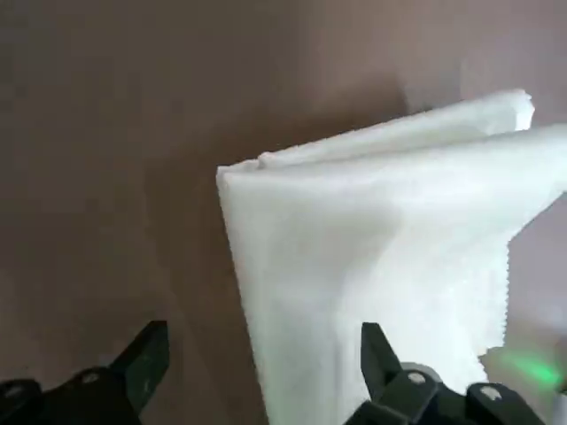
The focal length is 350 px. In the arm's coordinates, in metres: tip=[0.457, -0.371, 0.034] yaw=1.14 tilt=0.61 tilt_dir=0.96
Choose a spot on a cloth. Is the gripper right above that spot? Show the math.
Cloth: at (384, 225)
Where the gripper would land: (264, 326)
Gap right in the picture ≈ 0.054 m
Gap up in the picture ≈ 0.045 m
Picture right, in the arm's axes = (cos(yaw), sin(yaw)) = (cos(1.14), sin(1.14)) = (0.418, 0.909)
Picture up, in the arm's axes = (-sin(yaw), cos(yaw)) = (-0.909, 0.418)
Move = gap right × picture right + gap up × picture up = 0.054 × (0.418, 0.909) + 0.045 × (-0.909, 0.418) = (-0.018, 0.068) m
Target = tip + move = (0.457, -0.371) + (-0.018, 0.068) = (0.439, -0.303) m
Distance to move = √((-0.018)² + 0.068²) = 0.070 m
Lined up (within 0.02 m)? 0.070 ≥ 0.02, so no
